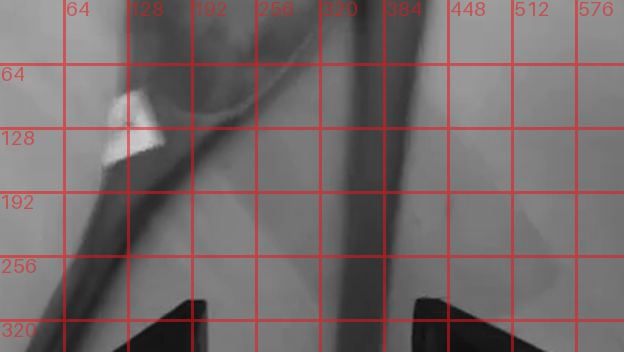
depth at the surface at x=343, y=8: 13.7cm
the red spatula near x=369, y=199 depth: 13.0cm
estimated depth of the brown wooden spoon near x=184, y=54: 12.2cm
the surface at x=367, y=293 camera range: 13.0cm
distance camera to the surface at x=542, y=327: 13.6cm
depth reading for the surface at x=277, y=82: 13.5cm
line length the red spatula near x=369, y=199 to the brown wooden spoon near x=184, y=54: 4.9cm
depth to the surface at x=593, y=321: 13.7cm
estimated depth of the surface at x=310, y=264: 13.3cm
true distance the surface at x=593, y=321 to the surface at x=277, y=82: 8.8cm
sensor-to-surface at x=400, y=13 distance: 13.1cm
